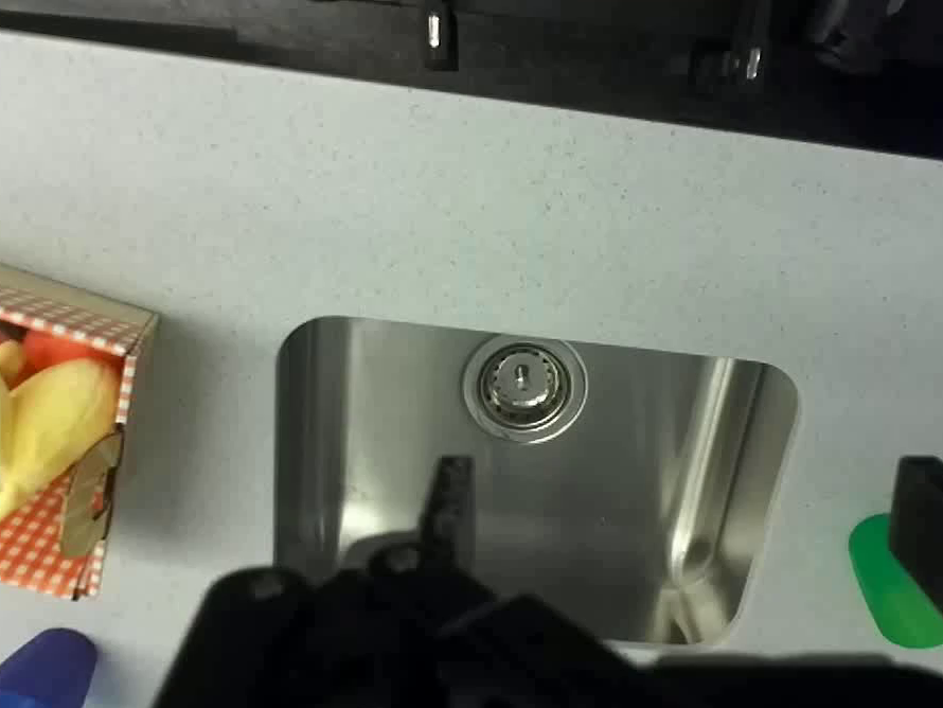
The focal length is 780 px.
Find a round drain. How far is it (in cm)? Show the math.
Pixel: (523, 385)
Opposite edges: (464, 385), (585, 395)
Apparent span = √((585 - 464)² + (395 - 385)²) = 121 px
Physical span ≈ 11.6 cm
Depth = focal length · physical span / apparent span = 780 · 11.6 / 121 = 74.8 cm
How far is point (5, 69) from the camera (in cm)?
46.4
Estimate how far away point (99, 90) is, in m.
0.470
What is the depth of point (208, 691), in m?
0.089
